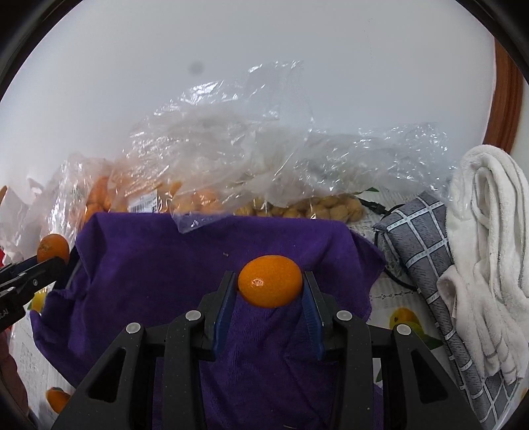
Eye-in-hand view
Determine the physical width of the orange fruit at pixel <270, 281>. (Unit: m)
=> 0.035
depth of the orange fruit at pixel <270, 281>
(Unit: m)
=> 0.102
